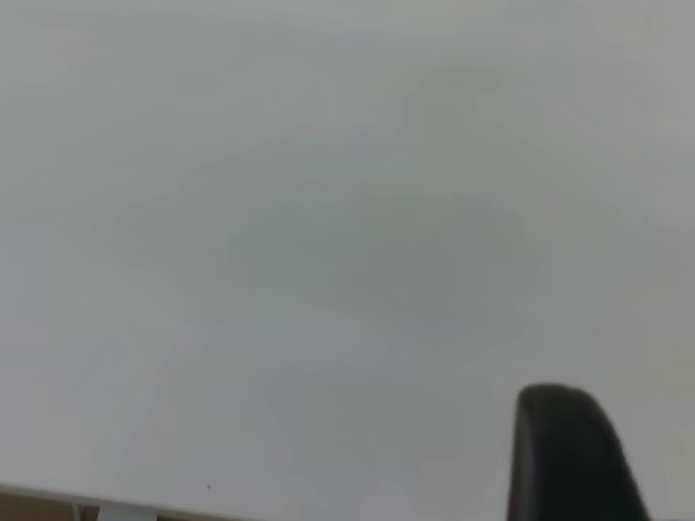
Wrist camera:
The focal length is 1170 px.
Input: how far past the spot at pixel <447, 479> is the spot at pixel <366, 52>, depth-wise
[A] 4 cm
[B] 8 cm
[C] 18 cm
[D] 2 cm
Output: [B] 8 cm
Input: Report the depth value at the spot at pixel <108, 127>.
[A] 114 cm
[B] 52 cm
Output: [B] 52 cm
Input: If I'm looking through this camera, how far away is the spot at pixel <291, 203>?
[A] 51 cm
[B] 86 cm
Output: [A] 51 cm
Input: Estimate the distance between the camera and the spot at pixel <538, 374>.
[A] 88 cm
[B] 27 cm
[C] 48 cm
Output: [C] 48 cm
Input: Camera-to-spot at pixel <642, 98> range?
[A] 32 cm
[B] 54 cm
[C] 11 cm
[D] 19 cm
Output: [B] 54 cm
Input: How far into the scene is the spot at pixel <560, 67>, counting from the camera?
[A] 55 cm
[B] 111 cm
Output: [A] 55 cm
